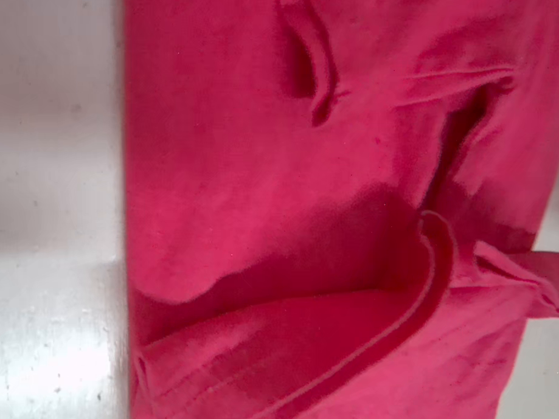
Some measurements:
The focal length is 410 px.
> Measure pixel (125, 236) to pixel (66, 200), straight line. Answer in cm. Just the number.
2.1
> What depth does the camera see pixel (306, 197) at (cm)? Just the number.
14.8
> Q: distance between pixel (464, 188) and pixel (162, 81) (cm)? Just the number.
12.9
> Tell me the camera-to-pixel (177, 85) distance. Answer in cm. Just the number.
12.0
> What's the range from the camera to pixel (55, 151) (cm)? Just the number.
11.0
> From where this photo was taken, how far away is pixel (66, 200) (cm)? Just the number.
11.4
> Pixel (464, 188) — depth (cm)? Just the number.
18.3
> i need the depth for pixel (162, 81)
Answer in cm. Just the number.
11.8
